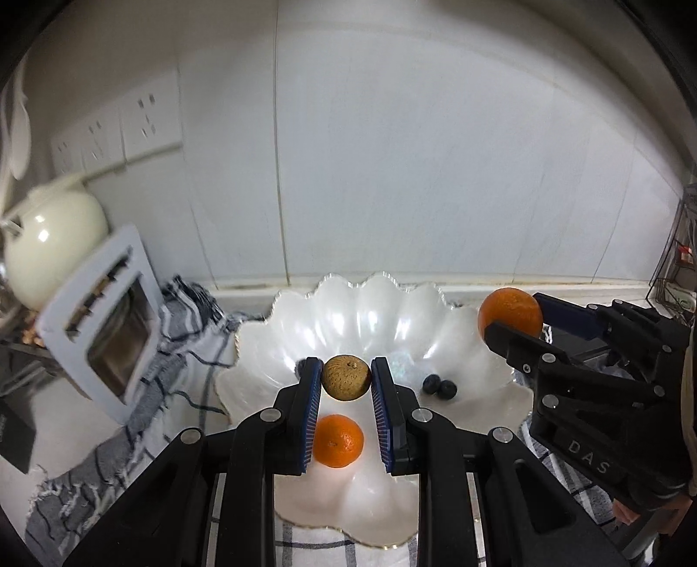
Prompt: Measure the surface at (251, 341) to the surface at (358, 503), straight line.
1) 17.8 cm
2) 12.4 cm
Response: 1

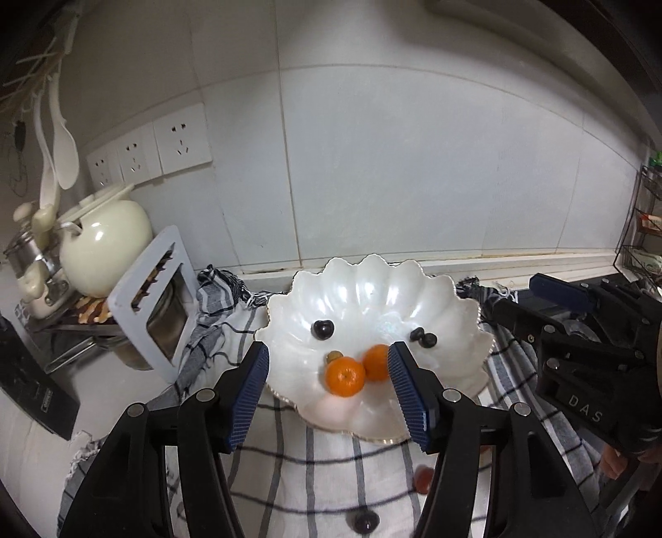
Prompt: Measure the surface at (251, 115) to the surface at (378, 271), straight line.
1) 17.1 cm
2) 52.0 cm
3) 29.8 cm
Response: 3

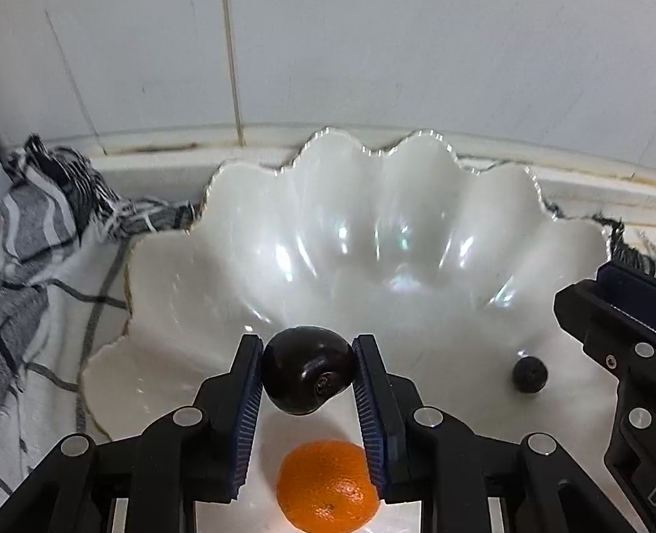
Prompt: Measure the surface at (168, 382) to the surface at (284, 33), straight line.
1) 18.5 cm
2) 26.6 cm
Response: 1

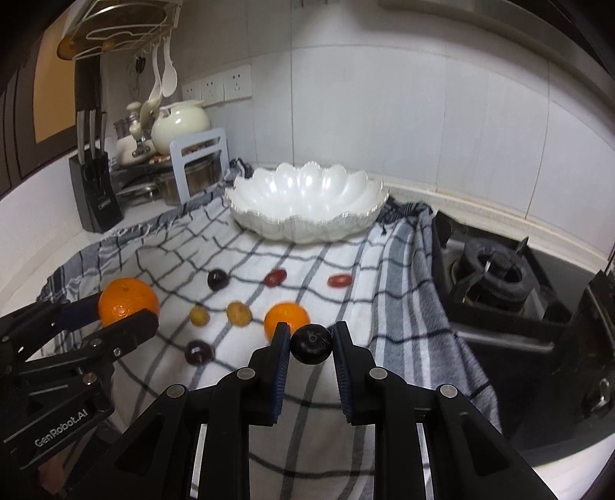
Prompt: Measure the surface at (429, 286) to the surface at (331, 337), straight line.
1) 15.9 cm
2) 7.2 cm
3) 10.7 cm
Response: 1

